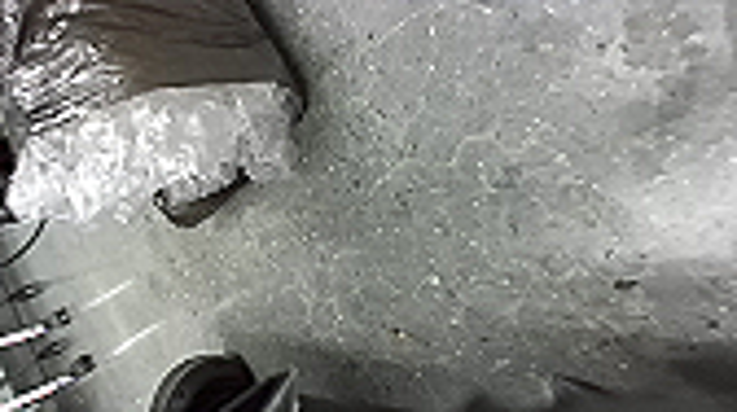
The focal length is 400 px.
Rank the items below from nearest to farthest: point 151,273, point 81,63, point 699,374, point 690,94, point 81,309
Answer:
point 690,94
point 699,374
point 81,63
point 151,273
point 81,309

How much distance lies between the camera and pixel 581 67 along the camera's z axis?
8.69 inches

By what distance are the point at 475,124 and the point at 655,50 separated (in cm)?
10.2

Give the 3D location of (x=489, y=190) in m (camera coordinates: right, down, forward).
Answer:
(0.084, -0.011, 0.275)

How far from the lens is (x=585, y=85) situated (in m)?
0.222

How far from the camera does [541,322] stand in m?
0.281

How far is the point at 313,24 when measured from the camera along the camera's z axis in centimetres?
32.2

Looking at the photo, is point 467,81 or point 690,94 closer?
point 690,94

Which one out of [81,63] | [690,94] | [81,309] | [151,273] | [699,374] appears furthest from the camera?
[81,309]

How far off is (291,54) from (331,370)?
342 millimetres

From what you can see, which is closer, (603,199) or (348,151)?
(603,199)

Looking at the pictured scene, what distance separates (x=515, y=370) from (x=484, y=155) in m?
0.170

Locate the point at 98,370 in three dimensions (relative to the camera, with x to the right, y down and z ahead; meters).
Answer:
(-0.840, 0.515, 1.233)

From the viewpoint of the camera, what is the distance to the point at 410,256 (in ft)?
1.097

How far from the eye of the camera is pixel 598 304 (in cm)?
25.4

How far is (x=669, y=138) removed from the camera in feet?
0.677

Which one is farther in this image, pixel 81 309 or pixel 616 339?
pixel 81 309

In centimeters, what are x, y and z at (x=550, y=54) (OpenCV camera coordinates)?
(10.5, -8.7, 22.8)

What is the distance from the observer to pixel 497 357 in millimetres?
312

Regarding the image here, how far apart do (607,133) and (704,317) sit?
11.7 centimetres

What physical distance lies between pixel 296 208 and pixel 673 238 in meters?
0.306

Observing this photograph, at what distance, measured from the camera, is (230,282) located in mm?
539
